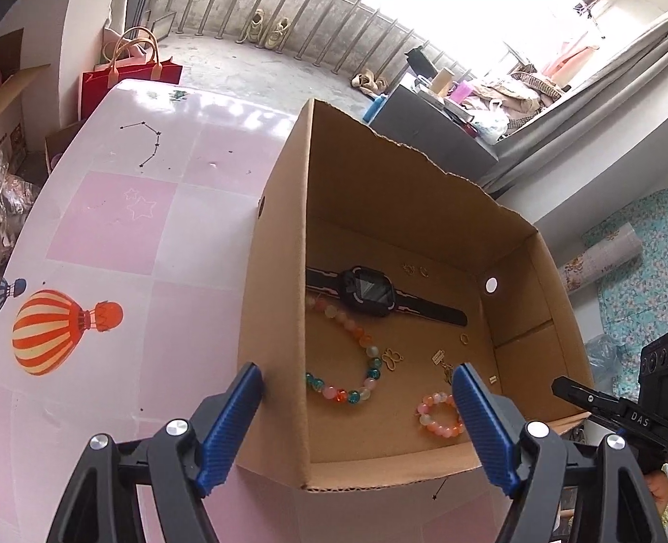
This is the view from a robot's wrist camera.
The distance from the camera to the spot at (413,324) is eleven inches.
The distance from the camera to the spot at (294,56) is sixty-six inches.
The distance from the camera to the spot at (471,199) is ten inches.
The distance from the camera to the spot at (291,218) is five inches.
The distance from the camera to the spot at (459,132) is forty-three inches.
The distance from the camera to the spot at (609,299) is forty-eight inches.
